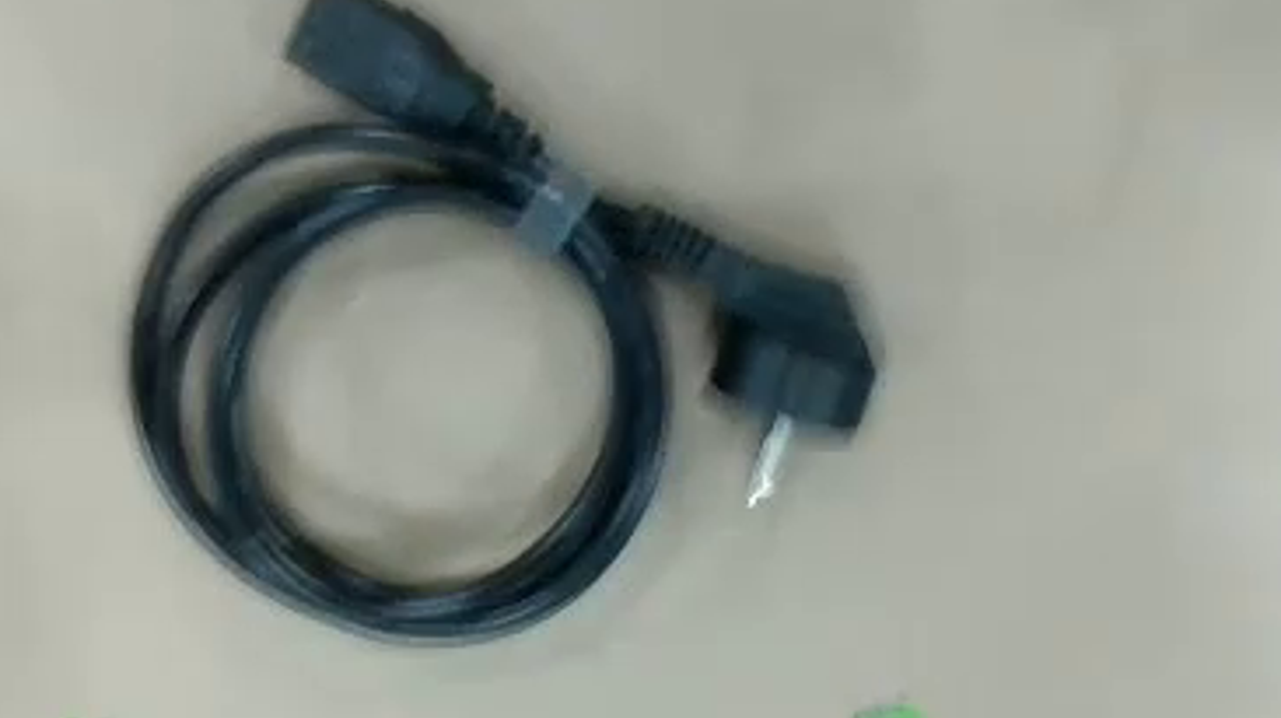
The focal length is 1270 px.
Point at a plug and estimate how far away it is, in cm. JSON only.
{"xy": [792, 362], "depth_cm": 26.7}
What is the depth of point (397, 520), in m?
0.310
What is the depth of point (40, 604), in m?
0.317
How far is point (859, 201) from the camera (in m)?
0.290
